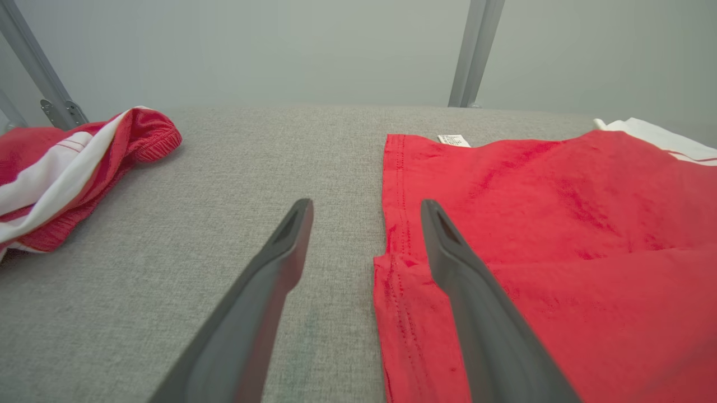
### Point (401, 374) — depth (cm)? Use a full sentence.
From the viewpoint of this photo, point (401, 374) is 11.7 centimetres away.

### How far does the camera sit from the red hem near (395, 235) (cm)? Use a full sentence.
The red hem near (395, 235) has a depth from the camera of 16.9 centimetres.

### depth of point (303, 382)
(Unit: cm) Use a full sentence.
Seen from the camera, point (303, 382) lies at a depth of 12.1 centimetres.

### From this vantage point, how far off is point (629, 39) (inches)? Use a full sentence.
Point (629, 39) is at a depth of 20.8 inches.

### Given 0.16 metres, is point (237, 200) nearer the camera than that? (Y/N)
N

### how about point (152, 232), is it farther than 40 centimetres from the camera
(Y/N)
N

